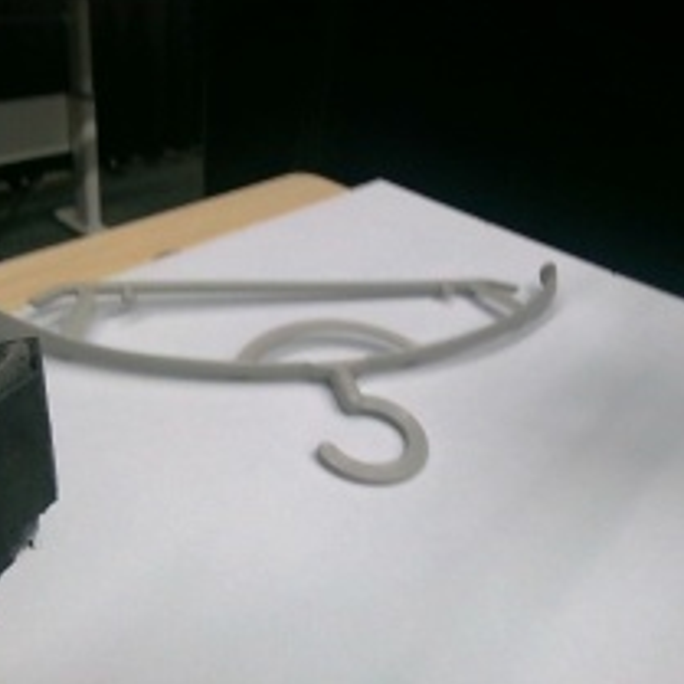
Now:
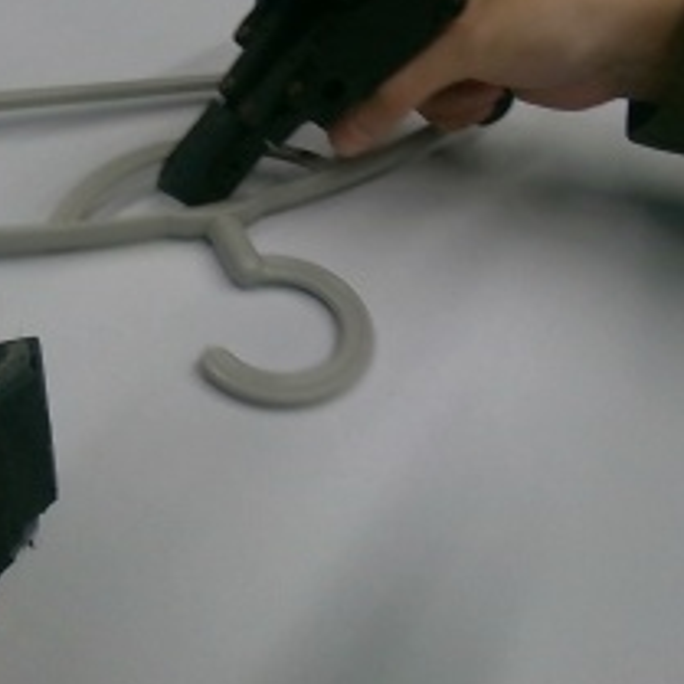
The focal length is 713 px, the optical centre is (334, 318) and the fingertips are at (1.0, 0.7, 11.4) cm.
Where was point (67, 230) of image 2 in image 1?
[244, 365]
